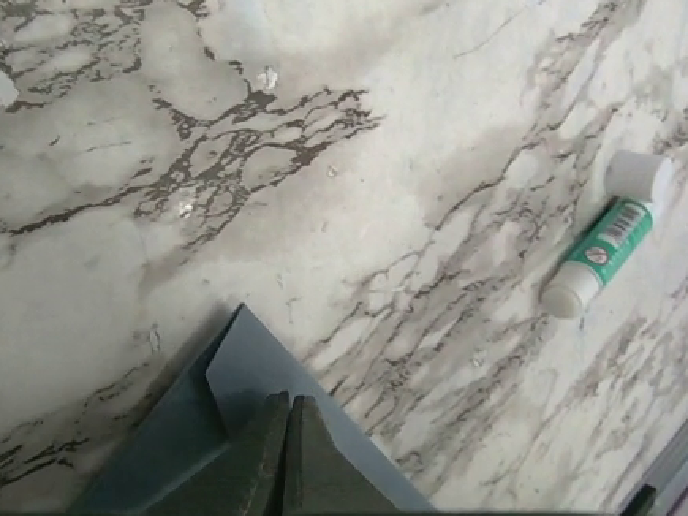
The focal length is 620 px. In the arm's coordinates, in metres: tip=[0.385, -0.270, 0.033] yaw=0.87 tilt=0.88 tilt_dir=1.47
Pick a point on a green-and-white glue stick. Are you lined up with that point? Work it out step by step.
Green-and-white glue stick: pixel (639, 179)
Where the gripper would land if lowered vertically: (269, 397)
Offset right in the picture ≈ 0.200 m
Offset up in the picture ≈ 0.030 m
Picture right, in the arm's axes = (cos(yaw), sin(yaw)) = (cos(0.87), sin(0.87)) = (0.645, 0.764)
Picture up, in the arm's axes = (-sin(yaw), cos(yaw)) = (-0.764, 0.645)
Move = offset right × picture right + offset up × picture up = 0.200 × (0.645, 0.764) + 0.030 × (-0.764, 0.645) = (0.106, 0.172) m
Target = tip + move = (0.385, -0.270) + (0.106, 0.172) = (0.491, -0.098) m
Length of the move = √(0.106² + 0.172²) = 0.202 m
Lined up (within 0.02 m)? 0.202 ≥ 0.02, so no
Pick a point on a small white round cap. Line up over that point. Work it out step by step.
Small white round cap: pixel (573, 287)
Where the gripper would land if lowered vertically: (269, 397)
Offset right in the picture ≈ 0.155 m
Offset up in the picture ≈ -0.008 m (as if seen from straight overhead; perspective puts the point's pixel above the landing spot)
Picture right, in the arm's axes = (cos(yaw), sin(yaw)) = (cos(0.87), sin(0.87)) = (0.645, 0.764)
Picture up, in the arm's axes = (-sin(yaw), cos(yaw)) = (-0.764, 0.645)
Move = offset right × picture right + offset up × picture up = 0.155 × (0.645, 0.764) + (-0.008) × (-0.764, 0.645) = (0.106, 0.113) m
Target = tip + move = (0.385, -0.270) + (0.106, 0.113) = (0.491, -0.157) m
Length of the move = √(0.106² + 0.113²) = 0.155 m
Lined up already (within 0.02 m)? 0.155 ≥ 0.02, so no
